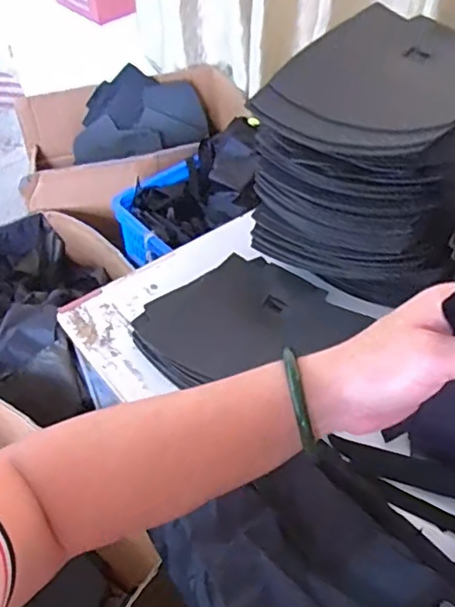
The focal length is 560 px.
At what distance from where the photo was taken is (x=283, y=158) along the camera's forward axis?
71.3 cm

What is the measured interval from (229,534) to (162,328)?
280 mm

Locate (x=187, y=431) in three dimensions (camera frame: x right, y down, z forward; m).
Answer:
(-0.024, 0.076, 0.325)

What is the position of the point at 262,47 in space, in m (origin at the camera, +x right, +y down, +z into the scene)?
(0.071, -0.557, 1.341)

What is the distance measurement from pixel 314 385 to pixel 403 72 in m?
0.509

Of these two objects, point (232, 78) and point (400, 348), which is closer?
point (400, 348)

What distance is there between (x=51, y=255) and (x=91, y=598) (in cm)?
80.8

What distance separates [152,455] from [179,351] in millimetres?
376

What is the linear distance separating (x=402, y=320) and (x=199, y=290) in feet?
1.443

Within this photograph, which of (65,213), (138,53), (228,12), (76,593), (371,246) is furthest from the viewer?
(138,53)

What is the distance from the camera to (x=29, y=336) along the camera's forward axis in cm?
92.1

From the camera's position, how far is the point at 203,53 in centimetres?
162.7

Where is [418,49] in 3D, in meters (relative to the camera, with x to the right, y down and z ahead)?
(0.213, -0.284, 0.708)

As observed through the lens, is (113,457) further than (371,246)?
No

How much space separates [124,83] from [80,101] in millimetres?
128

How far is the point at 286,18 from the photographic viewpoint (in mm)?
1327

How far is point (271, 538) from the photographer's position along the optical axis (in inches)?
20.02

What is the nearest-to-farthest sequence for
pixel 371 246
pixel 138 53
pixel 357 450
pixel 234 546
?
pixel 234 546, pixel 357 450, pixel 371 246, pixel 138 53

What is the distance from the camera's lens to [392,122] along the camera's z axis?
703 millimetres

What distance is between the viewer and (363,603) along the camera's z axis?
1.485 feet

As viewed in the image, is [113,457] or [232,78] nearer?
[113,457]

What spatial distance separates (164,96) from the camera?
160.5cm

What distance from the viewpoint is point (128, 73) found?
1548 millimetres
